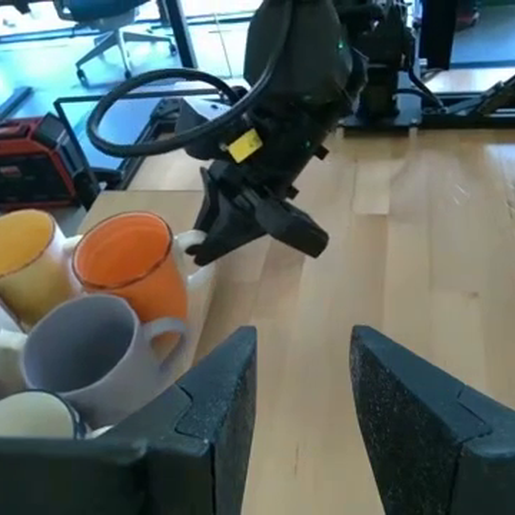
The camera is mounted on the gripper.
<question>Looking from the bottom of the picture upward, is the lavender mug at pixel <90, 351> seen later than the yellower mug at pixel <13, 249>?</question>
<answer>no</answer>
<question>If the two vertical halves of the frame changed places, would the yellower mug at pixel <13, 249> be found to the right of the centre line?</question>
<answer>yes</answer>
